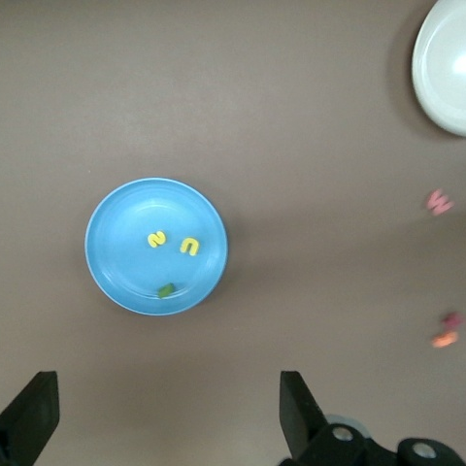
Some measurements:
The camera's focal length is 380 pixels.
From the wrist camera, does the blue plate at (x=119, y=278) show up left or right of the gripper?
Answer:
Left
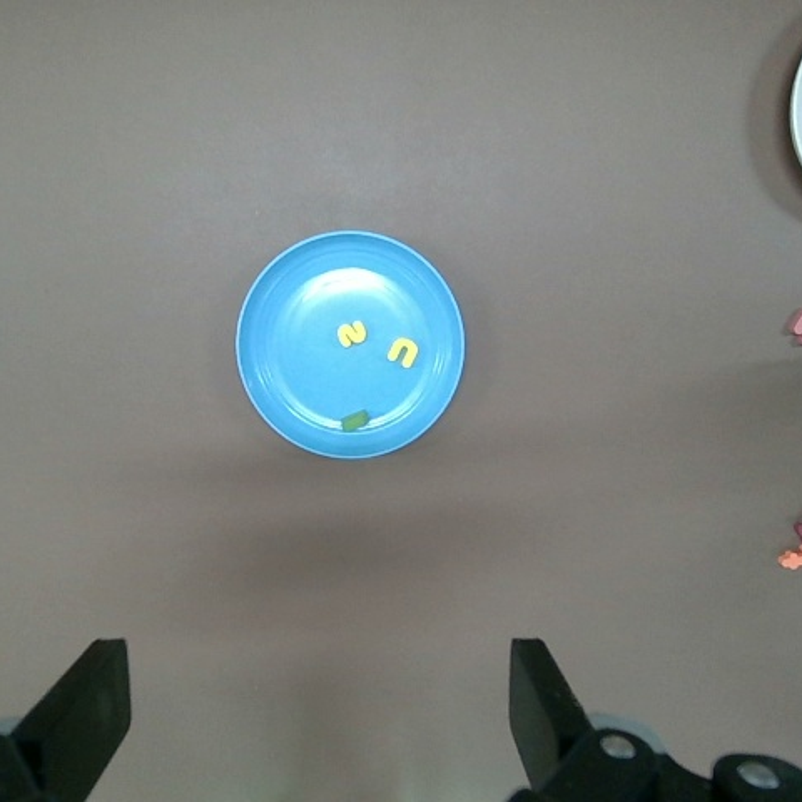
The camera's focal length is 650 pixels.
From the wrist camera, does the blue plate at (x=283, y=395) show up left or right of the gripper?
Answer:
Left
